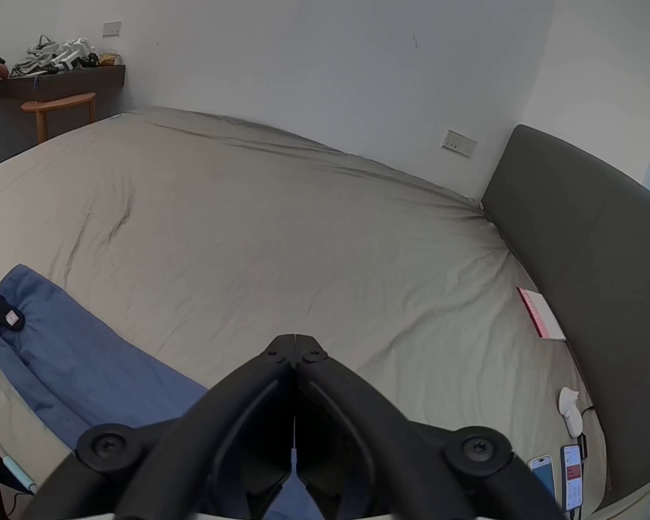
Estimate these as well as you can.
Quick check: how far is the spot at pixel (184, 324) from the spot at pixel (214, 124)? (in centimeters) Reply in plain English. approx 111 cm
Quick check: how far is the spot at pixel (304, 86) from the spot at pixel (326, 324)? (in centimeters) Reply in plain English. approx 115 cm
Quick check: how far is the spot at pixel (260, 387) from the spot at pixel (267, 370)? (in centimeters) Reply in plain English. approx 1 cm
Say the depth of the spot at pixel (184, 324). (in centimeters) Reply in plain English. It's roughly 37 cm from the lens.
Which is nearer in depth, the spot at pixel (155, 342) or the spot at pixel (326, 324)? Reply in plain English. The spot at pixel (155, 342).
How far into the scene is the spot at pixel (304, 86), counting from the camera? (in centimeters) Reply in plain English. I'd say 111 cm.
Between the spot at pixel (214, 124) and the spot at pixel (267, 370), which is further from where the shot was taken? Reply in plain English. The spot at pixel (214, 124), it's more distant.
